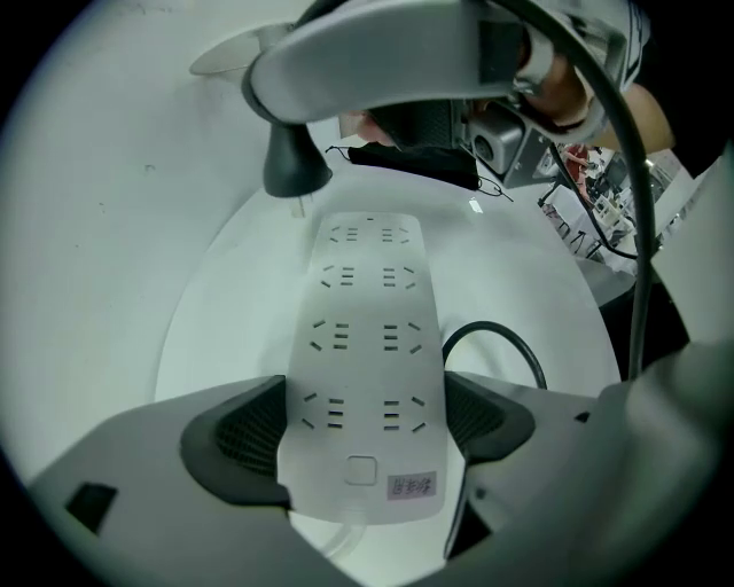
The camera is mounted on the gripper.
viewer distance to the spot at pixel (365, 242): 0.132 m
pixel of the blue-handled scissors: blue-handled scissors not found
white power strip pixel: (366, 343)
